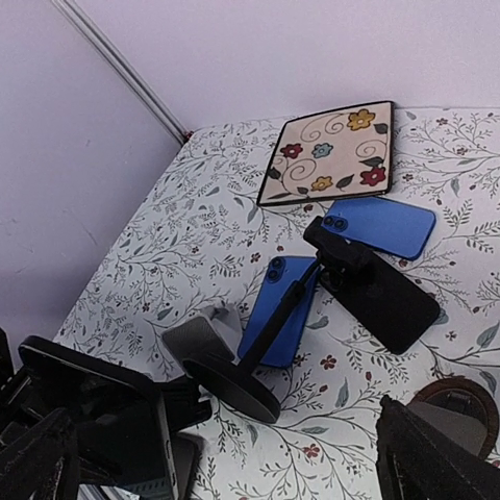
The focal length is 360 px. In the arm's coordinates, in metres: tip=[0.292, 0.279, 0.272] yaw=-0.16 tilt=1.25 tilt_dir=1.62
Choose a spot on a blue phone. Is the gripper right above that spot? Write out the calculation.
Blue phone: pixel (398, 228)
Going straight down, the gripper lands at: (383, 471)
Error right in the picture ~ 0.088 m
Error up in the picture ~ 0.254 m
Picture right, in the arm's axes = (cos(yaw), sin(yaw)) = (cos(-0.16), sin(-0.16)) = (0.987, -0.159)
Picture up, in the arm's axes = (-sin(yaw), cos(yaw)) = (0.159, 0.987)
Move = error right * picture right + error up * picture up = 0.088 * (0.987, -0.159) + 0.254 * (0.159, 0.987) = (0.127, 0.237) m
New position = tip + move = (0.292, 0.279) + (0.127, 0.237) = (0.419, 0.516) m
Distance to move = sqrt(0.127**2 + 0.237**2) = 0.269 m
Lined up (within 0.02 m)? 0.269 >= 0.02, so no
